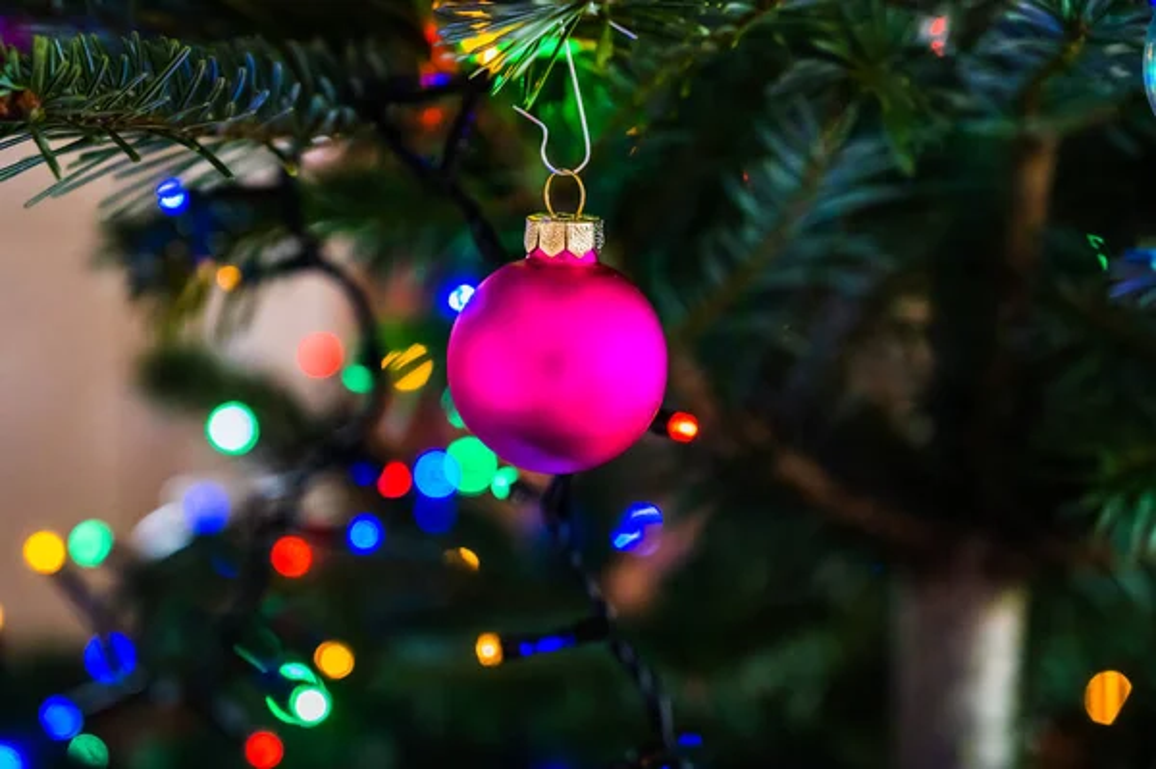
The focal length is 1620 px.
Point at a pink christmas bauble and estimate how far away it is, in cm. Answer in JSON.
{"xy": [557, 363], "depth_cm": 29.6}
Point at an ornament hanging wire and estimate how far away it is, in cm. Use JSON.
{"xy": [580, 118], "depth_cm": 32.2}
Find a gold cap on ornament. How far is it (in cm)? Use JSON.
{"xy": [563, 226], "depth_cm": 31.1}
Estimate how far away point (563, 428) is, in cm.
29.8
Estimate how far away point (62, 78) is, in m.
0.291
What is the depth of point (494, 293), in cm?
30.4
